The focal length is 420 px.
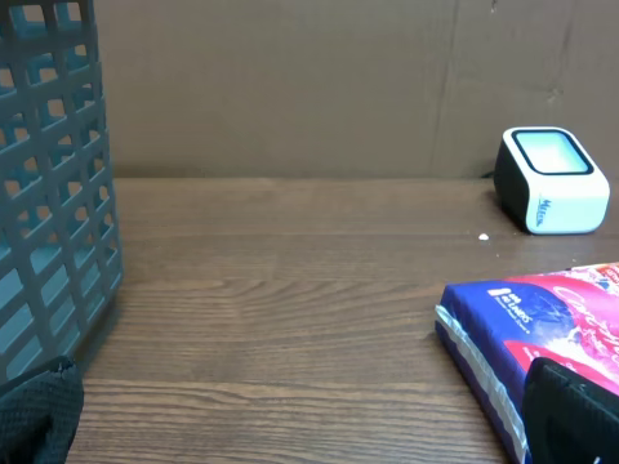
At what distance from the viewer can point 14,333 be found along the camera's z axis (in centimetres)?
24.6

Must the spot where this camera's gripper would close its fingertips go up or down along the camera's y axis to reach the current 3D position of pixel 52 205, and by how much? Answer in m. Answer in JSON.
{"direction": "up", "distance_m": 0.050}

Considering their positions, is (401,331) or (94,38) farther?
(401,331)

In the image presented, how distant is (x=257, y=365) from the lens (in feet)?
1.049

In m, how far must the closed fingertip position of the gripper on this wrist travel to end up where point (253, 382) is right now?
0.228

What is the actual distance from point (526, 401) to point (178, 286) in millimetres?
361

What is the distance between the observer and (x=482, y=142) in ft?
2.032

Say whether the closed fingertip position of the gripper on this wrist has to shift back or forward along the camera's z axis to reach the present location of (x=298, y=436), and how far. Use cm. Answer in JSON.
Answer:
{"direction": "forward", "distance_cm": 17.4}

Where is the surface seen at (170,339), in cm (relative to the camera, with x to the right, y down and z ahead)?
(-11.5, 8.9, 34.1)

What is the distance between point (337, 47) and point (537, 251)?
35.4cm

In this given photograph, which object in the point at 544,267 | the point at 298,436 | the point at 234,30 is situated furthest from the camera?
the point at 234,30

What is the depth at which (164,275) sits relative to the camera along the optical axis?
0.418 metres

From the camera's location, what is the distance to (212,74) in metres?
0.579

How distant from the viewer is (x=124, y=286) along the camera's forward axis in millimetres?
400

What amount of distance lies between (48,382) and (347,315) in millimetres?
309

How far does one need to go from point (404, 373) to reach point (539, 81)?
18.58 inches

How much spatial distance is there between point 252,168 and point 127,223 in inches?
8.41

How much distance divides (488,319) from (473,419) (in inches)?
2.67

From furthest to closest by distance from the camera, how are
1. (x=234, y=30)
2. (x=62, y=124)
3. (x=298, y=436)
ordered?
(x=234, y=30)
(x=298, y=436)
(x=62, y=124)

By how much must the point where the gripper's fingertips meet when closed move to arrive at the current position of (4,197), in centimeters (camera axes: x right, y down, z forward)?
(-14.9, -5.1, 10.8)

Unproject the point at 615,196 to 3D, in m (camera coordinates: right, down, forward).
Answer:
(0.415, -0.048, 0.575)

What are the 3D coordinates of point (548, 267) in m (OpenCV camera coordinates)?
(0.245, 0.036, 0.434)

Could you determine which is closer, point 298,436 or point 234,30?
point 298,436

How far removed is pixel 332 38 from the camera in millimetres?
552

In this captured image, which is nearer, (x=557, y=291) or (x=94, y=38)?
(x=94, y=38)

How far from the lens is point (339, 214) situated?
1.761ft

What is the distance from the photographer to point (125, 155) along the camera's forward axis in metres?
0.644
